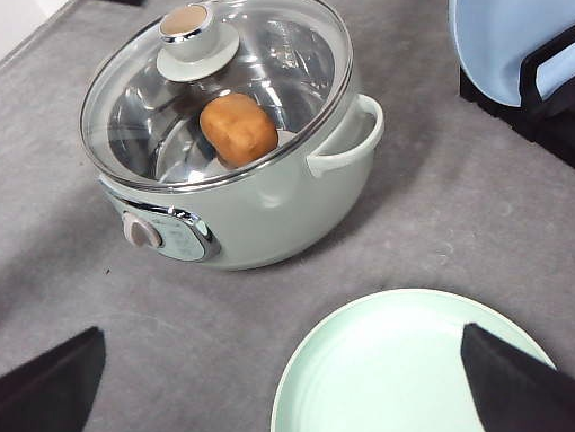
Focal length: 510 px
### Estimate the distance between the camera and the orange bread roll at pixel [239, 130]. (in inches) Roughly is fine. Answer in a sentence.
The orange bread roll at pixel [239, 130] appears at a camera distance of 18 in.

